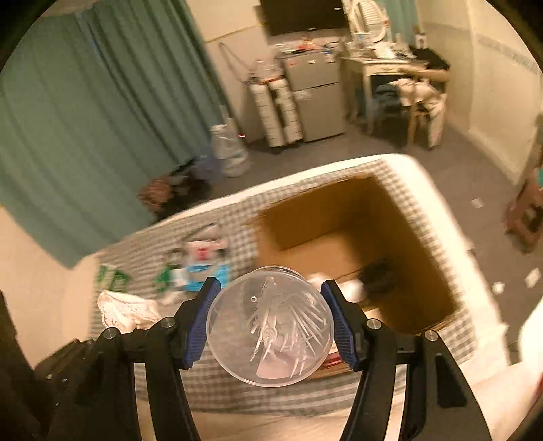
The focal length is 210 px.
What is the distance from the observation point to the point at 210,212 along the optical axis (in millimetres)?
575

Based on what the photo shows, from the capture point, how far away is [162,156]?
1.919m

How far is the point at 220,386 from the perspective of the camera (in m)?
0.314

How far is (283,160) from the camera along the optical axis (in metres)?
1.646

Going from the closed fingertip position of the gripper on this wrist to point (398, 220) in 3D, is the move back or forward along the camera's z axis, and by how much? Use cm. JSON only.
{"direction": "forward", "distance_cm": 15.3}

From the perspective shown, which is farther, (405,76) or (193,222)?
(405,76)

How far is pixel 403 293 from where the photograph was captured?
0.302 meters

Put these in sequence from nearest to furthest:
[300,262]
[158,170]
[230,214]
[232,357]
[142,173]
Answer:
[232,357]
[300,262]
[230,214]
[142,173]
[158,170]

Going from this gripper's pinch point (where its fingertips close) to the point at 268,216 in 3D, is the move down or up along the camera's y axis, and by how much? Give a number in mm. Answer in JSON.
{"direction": "up", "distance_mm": 55}

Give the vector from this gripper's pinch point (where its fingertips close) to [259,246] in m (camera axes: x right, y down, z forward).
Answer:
(-0.018, -0.008, 0.182)

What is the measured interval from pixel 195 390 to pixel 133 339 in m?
0.401

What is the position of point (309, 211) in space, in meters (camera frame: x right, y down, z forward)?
(0.069, -0.029, 0.372)

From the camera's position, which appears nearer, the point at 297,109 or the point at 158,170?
the point at 297,109

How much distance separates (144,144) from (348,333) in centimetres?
222.6

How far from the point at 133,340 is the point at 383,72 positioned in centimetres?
188.4

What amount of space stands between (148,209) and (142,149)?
2.137 ft

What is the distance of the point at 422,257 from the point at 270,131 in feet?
5.159

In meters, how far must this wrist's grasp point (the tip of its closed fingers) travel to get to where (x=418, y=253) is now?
0.240

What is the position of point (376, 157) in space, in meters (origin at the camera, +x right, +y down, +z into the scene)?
(0.311, -0.206, 0.538)

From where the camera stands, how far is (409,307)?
28.2 cm

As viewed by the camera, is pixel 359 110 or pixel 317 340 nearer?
pixel 317 340

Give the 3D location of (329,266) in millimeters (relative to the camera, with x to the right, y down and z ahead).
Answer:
(116, 78, 400)

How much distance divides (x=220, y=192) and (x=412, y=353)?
1.647 m

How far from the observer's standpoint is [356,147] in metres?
1.504

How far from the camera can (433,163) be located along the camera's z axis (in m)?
1.178

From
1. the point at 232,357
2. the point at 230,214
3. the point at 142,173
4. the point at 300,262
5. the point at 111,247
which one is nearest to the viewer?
the point at 232,357

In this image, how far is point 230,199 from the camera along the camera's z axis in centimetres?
59.8
